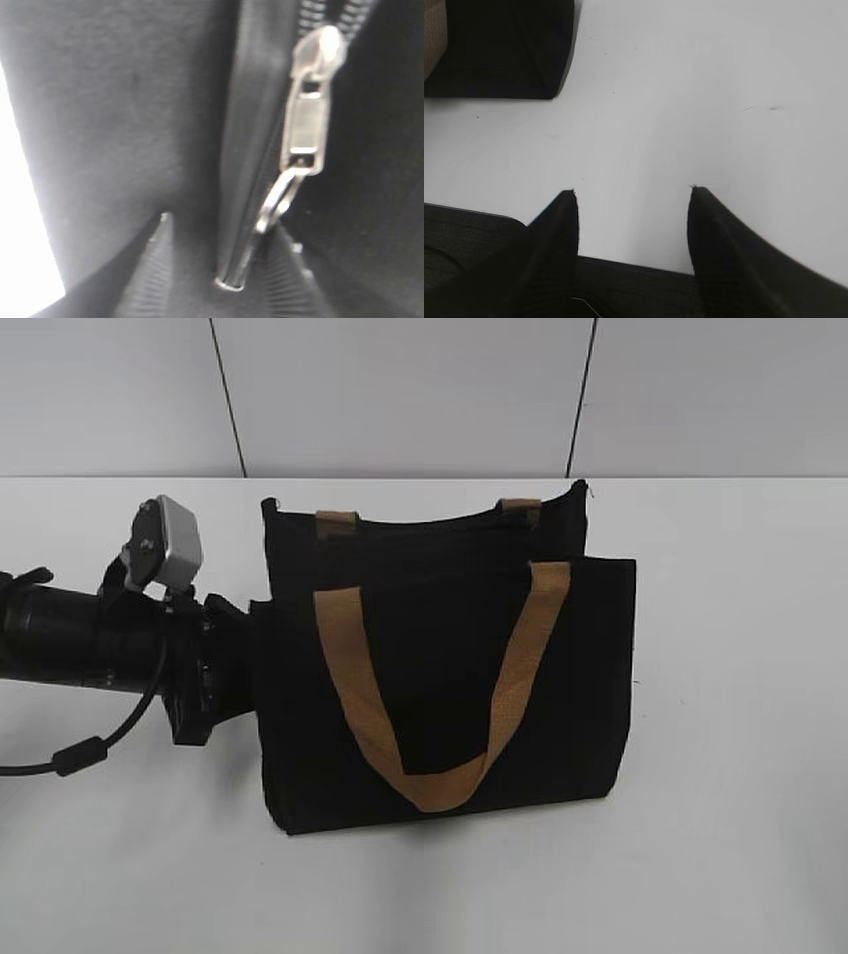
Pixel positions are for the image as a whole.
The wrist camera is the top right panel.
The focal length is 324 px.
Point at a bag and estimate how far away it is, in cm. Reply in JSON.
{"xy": [503, 46], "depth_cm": 30.0}
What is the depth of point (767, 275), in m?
0.069
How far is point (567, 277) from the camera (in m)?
0.104
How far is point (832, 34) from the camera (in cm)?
38.2
